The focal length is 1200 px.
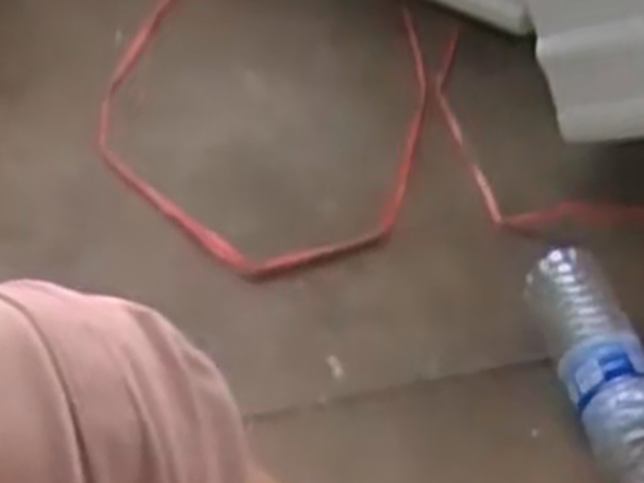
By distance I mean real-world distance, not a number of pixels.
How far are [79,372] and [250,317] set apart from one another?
548mm

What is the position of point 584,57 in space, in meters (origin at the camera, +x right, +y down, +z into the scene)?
(0.207, -0.144, 0.965)

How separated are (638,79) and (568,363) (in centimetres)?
25.4

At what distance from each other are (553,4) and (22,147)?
467 mm

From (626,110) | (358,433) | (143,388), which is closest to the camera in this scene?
(143,388)

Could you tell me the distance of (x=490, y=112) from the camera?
1.150 metres

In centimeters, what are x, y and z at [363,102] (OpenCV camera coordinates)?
(4.1, -13.7, 120.9)

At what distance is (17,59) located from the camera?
3.631 feet

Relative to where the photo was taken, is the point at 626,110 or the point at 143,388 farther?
the point at 626,110

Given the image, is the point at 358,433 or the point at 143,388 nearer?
the point at 143,388

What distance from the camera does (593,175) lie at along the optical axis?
3.291 ft

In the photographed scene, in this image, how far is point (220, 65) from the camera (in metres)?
1.170

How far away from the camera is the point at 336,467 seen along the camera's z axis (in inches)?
32.30

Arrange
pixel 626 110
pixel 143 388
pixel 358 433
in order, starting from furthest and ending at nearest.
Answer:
pixel 626 110
pixel 358 433
pixel 143 388

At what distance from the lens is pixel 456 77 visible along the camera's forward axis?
3.818 feet

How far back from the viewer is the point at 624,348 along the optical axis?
0.798 metres

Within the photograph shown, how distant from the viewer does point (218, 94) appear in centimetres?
117.1

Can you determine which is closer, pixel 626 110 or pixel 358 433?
pixel 358 433

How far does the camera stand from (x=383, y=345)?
88.3 cm

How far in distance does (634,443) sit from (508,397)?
10.1 cm

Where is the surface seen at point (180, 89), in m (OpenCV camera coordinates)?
(-0.136, -0.146, 1.166)

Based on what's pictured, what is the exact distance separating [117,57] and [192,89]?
0.084 metres

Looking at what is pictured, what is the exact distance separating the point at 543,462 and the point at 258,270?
0.273 m
